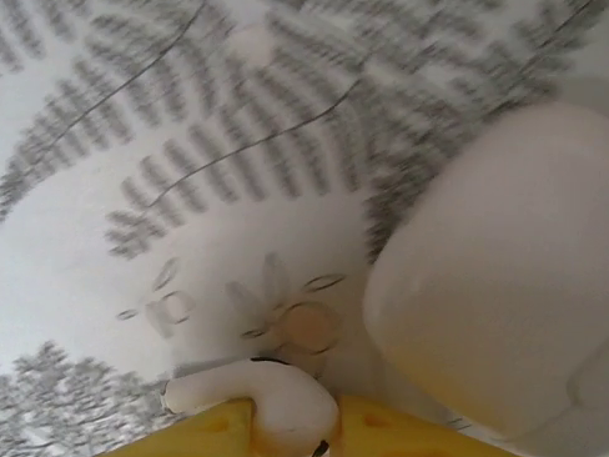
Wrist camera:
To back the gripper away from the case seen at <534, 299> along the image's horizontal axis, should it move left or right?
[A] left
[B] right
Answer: A
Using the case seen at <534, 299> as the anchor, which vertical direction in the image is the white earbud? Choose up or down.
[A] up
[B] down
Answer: B
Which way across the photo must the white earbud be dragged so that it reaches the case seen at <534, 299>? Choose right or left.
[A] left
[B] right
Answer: B
